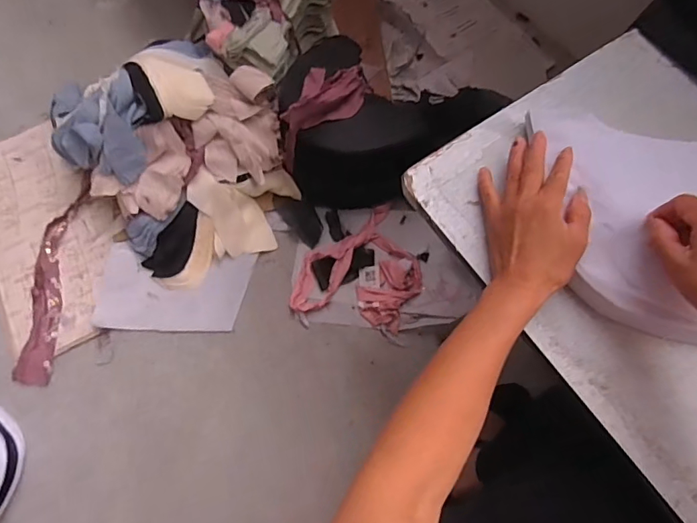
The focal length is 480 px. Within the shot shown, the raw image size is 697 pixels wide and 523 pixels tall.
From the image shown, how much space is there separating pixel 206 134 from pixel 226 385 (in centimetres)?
45.3

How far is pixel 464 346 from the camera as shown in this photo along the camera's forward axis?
36.9 cm

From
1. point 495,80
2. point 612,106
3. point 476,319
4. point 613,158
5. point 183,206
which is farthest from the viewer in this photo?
point 495,80

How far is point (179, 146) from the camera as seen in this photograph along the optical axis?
2.886 ft

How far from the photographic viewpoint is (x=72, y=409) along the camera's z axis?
843 millimetres

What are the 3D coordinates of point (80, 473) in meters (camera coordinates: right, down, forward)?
(-0.440, 0.349, 0.793)

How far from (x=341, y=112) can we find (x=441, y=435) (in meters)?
0.604

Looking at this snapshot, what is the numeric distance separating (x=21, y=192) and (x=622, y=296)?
1119 mm

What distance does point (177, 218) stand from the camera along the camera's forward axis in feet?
2.940

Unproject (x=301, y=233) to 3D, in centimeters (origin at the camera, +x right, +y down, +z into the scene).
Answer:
(-9.2, -5.5, 93.4)

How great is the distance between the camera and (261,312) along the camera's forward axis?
0.885m

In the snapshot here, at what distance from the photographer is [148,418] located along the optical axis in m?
0.827

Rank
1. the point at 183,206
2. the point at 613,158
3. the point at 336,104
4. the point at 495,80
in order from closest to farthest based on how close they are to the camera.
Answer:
the point at 613,158 → the point at 336,104 → the point at 183,206 → the point at 495,80

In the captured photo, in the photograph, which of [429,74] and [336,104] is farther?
[429,74]

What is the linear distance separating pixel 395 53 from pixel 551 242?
0.817m

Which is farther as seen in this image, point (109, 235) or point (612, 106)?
point (109, 235)

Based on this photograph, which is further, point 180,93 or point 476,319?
point 180,93

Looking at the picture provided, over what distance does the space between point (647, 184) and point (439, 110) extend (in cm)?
64.3

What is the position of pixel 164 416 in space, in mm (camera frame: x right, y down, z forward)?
(-316, 267, 826)

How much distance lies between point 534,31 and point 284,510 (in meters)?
1.122

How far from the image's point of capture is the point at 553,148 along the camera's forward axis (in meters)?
0.455

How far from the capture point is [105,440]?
2.670 feet

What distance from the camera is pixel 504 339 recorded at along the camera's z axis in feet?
1.243
